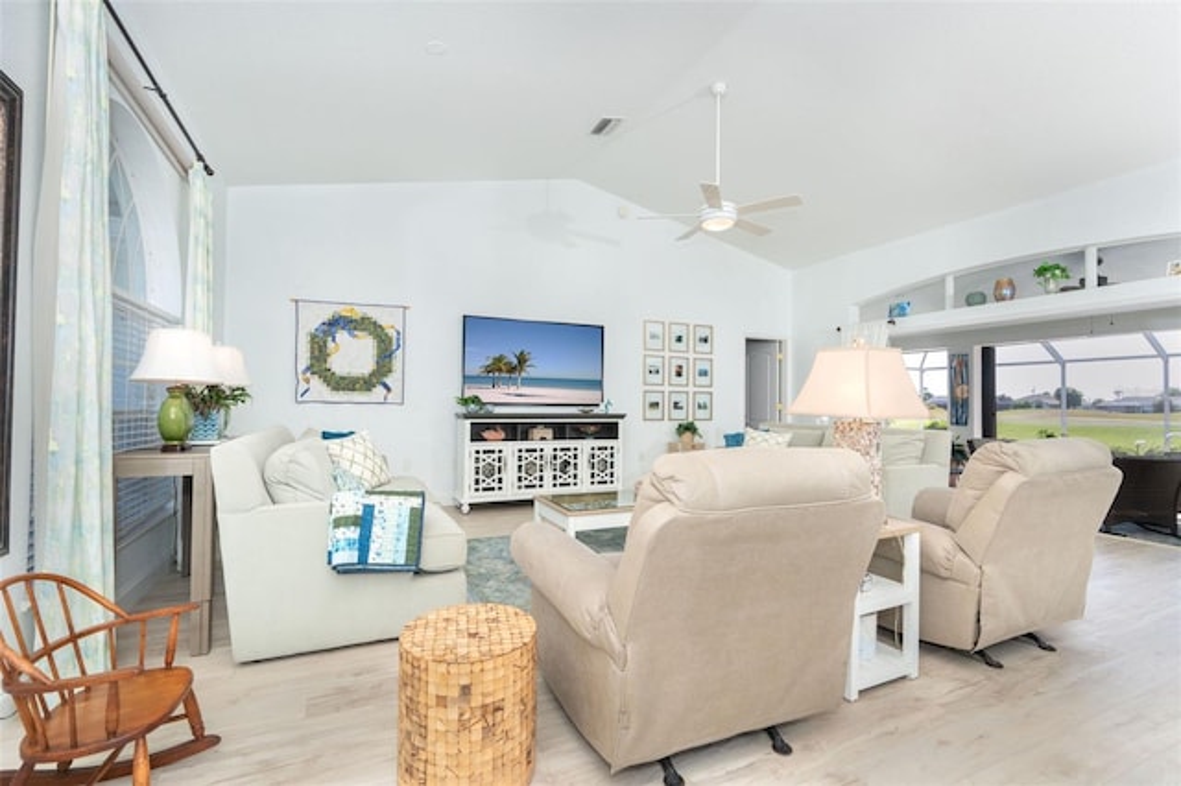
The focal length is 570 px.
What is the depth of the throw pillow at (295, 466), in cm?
245.9
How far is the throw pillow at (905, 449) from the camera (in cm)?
464.5
